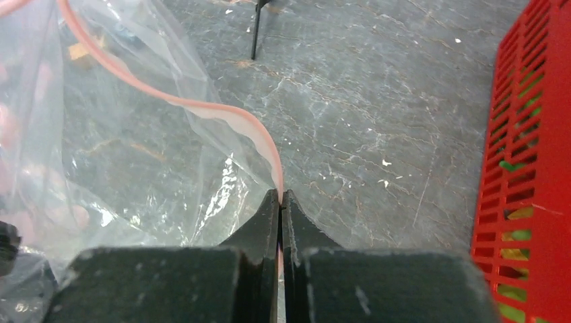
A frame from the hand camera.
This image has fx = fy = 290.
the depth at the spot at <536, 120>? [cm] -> 24.1 centimetres
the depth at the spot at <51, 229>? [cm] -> 34.4 centimetres
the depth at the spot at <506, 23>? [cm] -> 38.9 centimetres
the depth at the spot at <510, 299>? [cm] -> 21.9 centimetres
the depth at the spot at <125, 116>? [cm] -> 38.7 centimetres
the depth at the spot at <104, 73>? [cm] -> 40.1 centimetres
